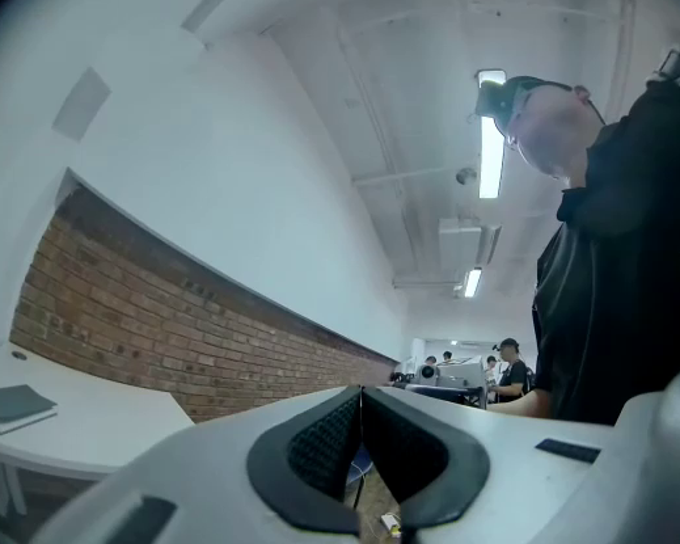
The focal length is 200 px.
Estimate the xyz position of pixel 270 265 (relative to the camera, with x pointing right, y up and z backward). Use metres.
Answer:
(-0.437, 0.044, -1.229)

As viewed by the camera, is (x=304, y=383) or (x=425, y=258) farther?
(x=425, y=258)

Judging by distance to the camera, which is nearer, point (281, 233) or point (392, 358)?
point (281, 233)

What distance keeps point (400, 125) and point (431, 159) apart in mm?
488

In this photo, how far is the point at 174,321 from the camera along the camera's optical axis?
0.828 metres

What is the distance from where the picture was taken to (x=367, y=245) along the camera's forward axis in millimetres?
2623

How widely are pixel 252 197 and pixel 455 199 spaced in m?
2.293

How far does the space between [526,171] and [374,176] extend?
1.760 meters

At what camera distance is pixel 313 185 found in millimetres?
1618

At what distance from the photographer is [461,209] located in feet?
7.498

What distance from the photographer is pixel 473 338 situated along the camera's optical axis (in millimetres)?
3628

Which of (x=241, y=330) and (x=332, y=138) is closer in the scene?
(x=241, y=330)

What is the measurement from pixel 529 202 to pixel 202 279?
11.123 feet

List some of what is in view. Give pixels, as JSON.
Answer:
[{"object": "notebook", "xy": [12, 408]}]

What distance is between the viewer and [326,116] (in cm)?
166.8

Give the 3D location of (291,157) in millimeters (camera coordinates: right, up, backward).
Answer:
(-368, 848, -1378)

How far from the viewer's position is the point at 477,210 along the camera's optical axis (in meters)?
2.226

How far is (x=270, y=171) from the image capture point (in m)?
1.213
